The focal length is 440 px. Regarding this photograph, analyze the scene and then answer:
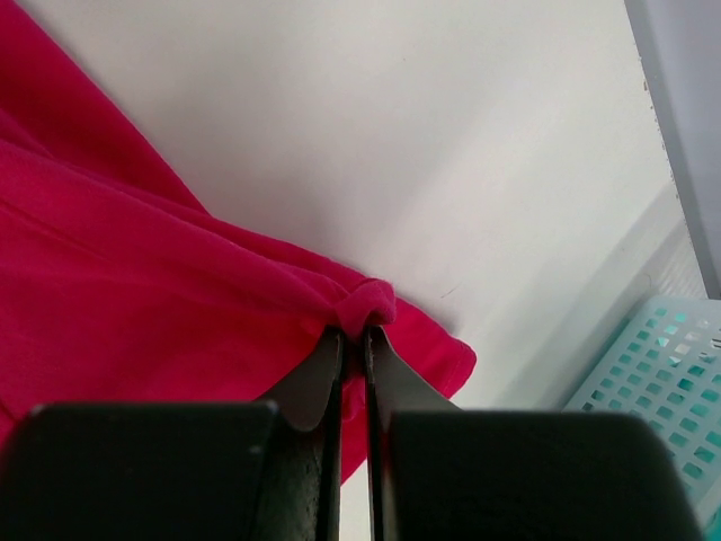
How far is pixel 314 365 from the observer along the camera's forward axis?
9.8cm

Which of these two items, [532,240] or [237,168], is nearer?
[237,168]

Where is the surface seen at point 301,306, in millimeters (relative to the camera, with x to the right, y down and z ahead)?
(-22, 13, 161)

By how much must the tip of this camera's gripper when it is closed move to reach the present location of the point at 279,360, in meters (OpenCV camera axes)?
(-0.031, 0.019, 0.030)

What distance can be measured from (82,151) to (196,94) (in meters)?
0.039

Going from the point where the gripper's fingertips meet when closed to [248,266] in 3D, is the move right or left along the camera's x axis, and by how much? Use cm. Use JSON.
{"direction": "left", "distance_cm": 3.7}

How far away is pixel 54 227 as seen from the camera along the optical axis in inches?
5.19

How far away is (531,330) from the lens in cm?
27.3

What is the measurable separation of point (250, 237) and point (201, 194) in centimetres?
2.3

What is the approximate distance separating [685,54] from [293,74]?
9.54 inches

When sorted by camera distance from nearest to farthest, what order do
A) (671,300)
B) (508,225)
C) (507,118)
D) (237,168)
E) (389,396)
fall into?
(389,396) → (237,168) → (507,118) → (508,225) → (671,300)

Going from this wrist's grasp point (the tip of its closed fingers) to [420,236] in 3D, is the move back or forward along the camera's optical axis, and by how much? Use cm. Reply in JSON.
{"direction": "forward", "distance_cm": 5.9}

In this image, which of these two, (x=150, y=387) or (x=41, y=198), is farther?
(x=150, y=387)

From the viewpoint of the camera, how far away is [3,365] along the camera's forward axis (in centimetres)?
13.9

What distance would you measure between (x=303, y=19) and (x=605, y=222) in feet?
0.715

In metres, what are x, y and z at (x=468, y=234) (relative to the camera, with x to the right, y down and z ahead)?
(0.053, -0.018, 0.223)

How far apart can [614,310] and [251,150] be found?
0.277 metres

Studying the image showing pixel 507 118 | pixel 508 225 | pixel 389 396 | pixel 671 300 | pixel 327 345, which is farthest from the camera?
pixel 671 300

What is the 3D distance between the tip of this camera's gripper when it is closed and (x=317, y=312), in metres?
0.018

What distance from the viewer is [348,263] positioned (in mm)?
194

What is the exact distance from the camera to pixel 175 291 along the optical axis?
6.00 inches

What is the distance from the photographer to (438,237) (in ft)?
0.701

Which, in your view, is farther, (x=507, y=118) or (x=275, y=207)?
(x=507, y=118)

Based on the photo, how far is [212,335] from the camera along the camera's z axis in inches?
6.59

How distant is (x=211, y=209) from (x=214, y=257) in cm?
2.2

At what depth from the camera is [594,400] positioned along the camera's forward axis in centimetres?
29.3

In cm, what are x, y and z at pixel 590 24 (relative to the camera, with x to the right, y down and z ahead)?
(11.3, -12.2, 21.6)
